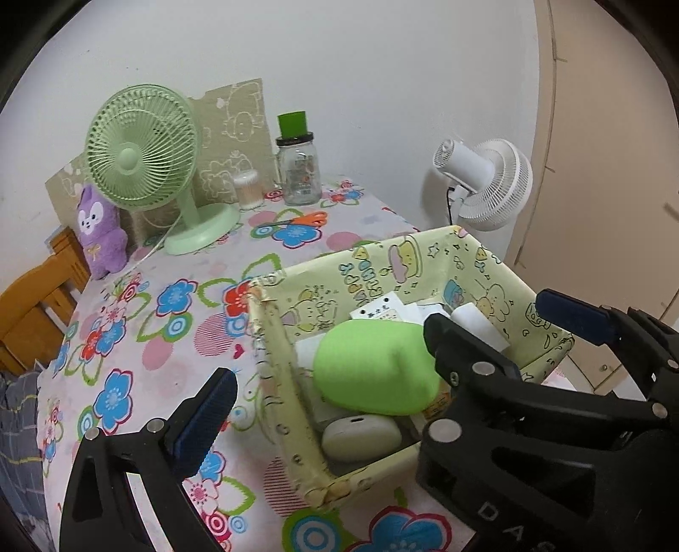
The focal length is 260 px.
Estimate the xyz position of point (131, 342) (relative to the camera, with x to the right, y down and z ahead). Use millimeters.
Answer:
(-297, 64, 276)

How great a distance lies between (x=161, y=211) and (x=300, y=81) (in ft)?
1.443

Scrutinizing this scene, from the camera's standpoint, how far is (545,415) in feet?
0.143

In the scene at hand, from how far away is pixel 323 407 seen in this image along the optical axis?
0.176 meters

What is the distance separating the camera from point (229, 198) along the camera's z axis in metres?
0.553

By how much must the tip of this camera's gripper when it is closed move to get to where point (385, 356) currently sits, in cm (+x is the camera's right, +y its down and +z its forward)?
(3.1, 0.8, 5.0)

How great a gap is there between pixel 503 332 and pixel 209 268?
1.313ft

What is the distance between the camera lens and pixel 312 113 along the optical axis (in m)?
0.499

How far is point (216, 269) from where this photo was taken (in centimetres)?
37.0

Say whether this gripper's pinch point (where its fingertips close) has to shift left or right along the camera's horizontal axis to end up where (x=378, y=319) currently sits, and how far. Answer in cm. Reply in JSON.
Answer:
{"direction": "right", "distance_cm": 3.0}

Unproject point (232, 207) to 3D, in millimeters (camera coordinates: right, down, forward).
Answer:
(-235, -192, 502)

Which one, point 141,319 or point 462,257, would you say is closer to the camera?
point 462,257

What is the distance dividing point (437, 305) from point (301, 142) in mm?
366

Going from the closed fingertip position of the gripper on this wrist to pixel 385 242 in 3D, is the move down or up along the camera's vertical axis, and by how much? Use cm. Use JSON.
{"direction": "up", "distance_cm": 7.9}

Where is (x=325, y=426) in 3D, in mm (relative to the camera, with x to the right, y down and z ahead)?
(-12, 91, 169)

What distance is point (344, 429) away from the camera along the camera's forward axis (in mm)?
154

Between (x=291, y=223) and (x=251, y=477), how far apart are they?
393 millimetres

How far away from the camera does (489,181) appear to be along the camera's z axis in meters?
0.570

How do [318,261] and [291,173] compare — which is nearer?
[318,261]

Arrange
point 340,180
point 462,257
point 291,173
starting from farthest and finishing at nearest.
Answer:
point 340,180
point 291,173
point 462,257

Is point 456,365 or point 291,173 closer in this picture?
point 456,365

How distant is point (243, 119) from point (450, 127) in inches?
23.88

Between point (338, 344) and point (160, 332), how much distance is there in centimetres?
25.9

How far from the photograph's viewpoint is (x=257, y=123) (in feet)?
1.532

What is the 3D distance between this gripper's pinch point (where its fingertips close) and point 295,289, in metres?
0.089

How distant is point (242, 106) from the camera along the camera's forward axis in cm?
42.5

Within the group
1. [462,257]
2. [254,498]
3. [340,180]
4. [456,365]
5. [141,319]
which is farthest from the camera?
[340,180]
